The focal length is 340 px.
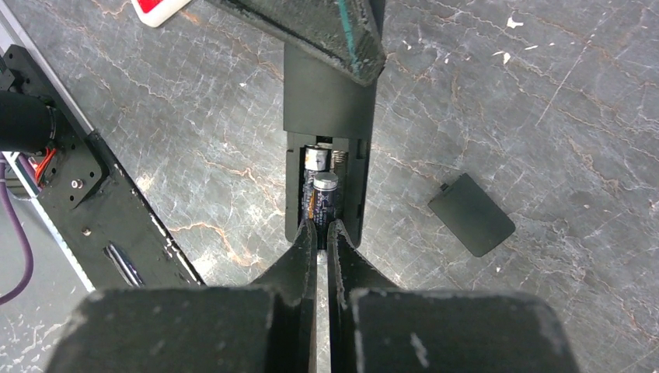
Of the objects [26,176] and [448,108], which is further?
[26,176]

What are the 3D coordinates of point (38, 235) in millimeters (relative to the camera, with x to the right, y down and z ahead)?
(-345, 57, 397)

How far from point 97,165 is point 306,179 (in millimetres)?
312

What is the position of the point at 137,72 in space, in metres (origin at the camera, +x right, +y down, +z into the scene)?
(-0.198, -0.120, 0.347)

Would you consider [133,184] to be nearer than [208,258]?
No

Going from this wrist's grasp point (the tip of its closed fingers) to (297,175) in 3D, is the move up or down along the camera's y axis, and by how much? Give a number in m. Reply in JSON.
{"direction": "up", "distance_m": 0.022}

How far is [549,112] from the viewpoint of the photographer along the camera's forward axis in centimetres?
24.3

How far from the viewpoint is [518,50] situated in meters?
0.25

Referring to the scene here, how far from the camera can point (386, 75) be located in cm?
27.5

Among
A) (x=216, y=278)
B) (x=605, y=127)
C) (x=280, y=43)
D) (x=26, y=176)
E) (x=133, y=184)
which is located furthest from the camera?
(x=26, y=176)

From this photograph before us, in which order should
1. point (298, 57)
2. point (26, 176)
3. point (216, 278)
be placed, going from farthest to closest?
point (26, 176)
point (216, 278)
point (298, 57)

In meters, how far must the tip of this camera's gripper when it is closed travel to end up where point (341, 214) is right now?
0.01

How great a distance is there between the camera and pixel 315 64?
131mm

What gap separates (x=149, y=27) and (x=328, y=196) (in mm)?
320

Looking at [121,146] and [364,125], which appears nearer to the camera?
[364,125]

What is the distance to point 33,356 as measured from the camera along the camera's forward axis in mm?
406

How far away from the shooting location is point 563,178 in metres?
0.24

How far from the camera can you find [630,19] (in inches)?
8.93

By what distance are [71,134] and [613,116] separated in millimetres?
496

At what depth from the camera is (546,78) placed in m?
0.24

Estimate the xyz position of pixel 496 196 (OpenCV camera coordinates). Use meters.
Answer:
(0.129, 0.007, 0.255)

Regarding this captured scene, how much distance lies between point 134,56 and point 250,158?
0.569 feet

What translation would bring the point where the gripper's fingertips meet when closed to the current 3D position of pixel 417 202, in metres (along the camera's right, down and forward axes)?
(0.074, -0.005, 0.123)

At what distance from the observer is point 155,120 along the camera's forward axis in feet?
1.13

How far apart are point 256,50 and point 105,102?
188 mm

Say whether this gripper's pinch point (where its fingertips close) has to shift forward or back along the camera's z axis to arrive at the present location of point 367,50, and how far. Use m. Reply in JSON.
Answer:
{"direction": "back", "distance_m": 0.029}

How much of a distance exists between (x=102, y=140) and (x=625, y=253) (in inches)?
19.05
